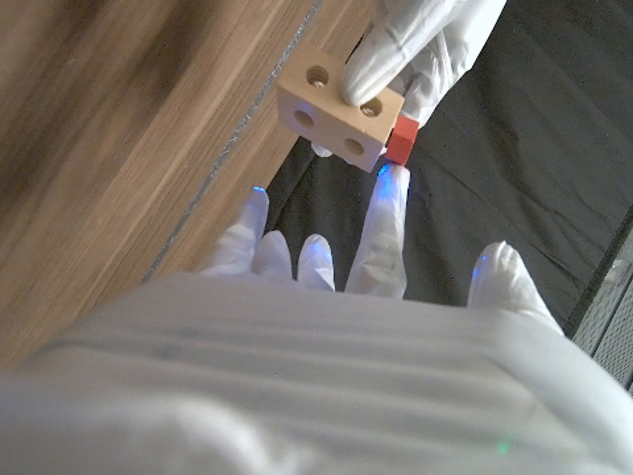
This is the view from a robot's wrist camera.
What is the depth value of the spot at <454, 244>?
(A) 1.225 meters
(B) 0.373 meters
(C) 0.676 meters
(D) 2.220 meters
C
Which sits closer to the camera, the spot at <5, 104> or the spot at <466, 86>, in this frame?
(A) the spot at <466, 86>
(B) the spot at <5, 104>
B
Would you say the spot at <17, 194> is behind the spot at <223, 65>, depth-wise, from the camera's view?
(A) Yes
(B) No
B
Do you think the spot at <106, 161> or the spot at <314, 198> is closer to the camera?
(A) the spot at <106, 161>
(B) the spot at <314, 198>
A
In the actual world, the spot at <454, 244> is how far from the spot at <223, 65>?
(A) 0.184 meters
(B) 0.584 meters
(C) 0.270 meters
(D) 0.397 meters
B
